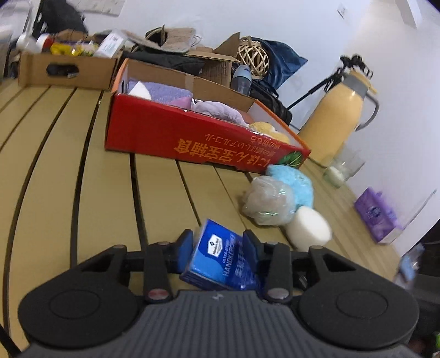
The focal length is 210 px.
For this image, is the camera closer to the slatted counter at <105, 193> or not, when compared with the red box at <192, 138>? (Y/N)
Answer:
Y.
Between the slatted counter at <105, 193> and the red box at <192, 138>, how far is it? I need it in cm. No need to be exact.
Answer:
Around 12 cm.
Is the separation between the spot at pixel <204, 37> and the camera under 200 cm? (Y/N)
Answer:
Y.
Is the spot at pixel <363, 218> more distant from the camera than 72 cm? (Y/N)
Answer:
N.
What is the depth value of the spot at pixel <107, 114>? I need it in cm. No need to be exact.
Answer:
Around 27 cm.
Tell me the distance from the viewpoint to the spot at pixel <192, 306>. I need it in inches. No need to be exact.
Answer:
Around 2 in.
